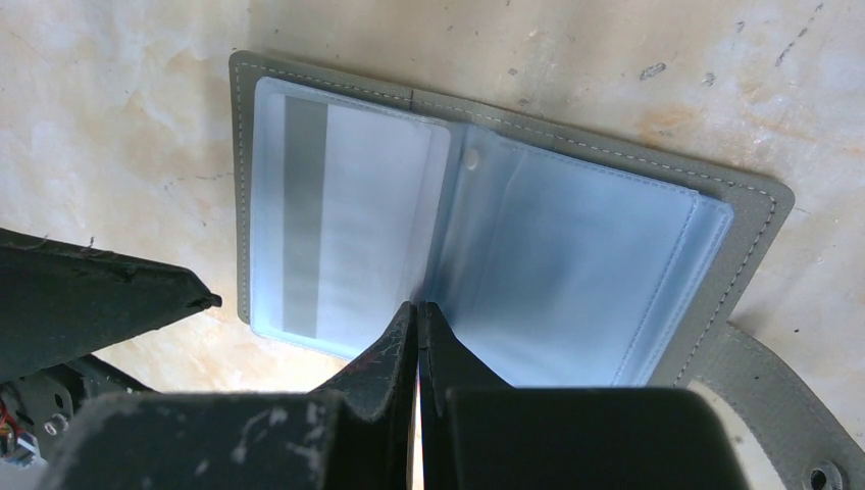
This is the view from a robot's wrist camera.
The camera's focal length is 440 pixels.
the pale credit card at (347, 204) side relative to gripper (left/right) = left
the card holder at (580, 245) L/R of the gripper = right
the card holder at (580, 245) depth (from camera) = 12.6cm
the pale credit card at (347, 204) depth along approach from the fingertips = 2.2cm
